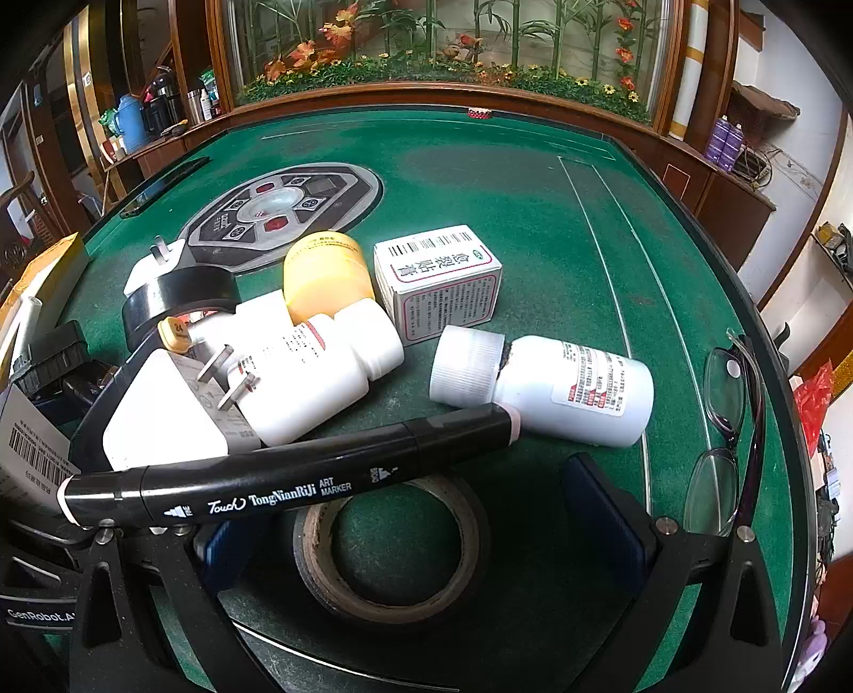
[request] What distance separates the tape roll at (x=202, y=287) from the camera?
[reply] 10.8 cm
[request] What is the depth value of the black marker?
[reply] 7.5 cm
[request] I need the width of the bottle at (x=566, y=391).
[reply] 3.2 cm
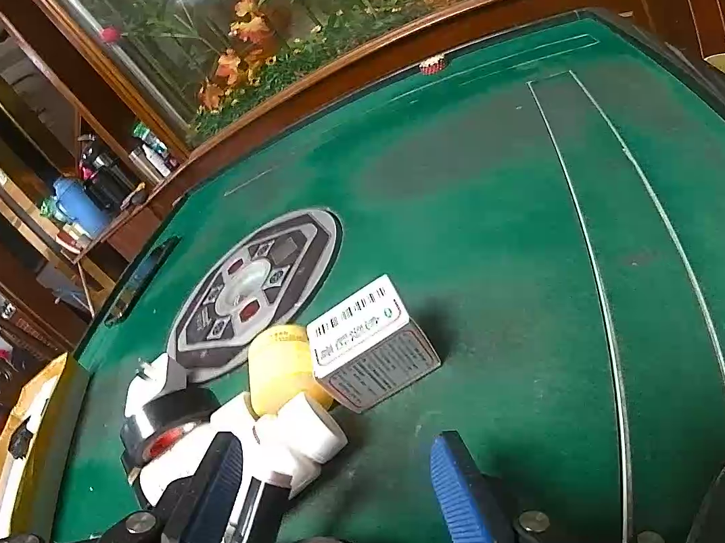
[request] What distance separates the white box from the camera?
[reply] 16.5 cm
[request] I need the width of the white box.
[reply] 4.6 cm
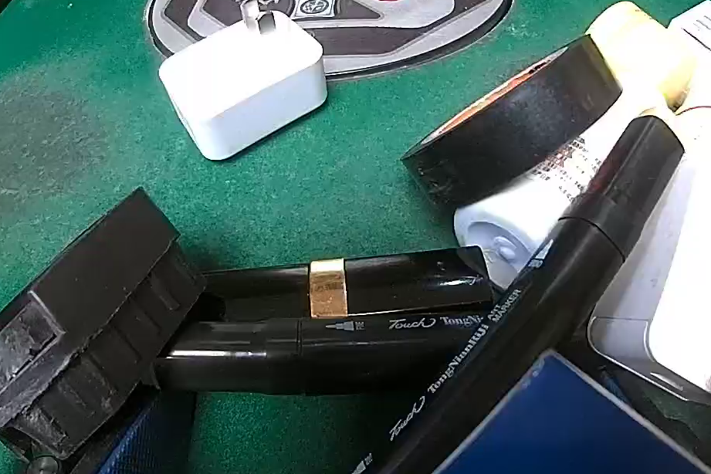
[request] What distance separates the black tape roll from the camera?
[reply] 9.8 cm
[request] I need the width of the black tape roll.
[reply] 1.9 cm
